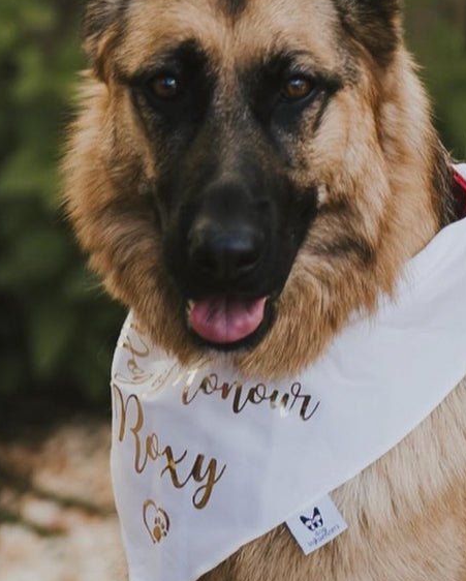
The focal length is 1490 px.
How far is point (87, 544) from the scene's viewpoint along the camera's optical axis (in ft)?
13.1

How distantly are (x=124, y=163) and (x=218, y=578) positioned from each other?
1.74 feet

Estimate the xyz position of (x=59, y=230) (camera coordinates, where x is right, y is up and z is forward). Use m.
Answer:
(-0.48, 0.17, 4.16)

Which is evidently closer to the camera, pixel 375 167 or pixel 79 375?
pixel 375 167

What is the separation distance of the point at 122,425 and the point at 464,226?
19.9 inches

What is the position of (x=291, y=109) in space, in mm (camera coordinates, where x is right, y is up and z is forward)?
(71, 219, 1811)

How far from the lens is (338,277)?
1830mm

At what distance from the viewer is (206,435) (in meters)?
1.84

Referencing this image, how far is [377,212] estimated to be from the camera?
183 centimetres

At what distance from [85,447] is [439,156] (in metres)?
2.77

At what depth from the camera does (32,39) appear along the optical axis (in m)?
4.44

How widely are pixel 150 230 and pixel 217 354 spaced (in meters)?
0.19

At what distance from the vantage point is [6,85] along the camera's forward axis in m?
4.29

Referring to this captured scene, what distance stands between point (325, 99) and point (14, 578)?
2.35 metres

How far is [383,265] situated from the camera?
1.83 m

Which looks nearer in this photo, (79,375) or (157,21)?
(157,21)

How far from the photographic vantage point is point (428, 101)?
1.94m

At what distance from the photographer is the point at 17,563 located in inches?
155

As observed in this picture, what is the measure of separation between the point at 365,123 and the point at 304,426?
0.38 m

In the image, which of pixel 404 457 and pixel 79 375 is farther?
pixel 79 375

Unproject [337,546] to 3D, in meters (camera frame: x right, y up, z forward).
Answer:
(0.12, -0.30, 1.75)
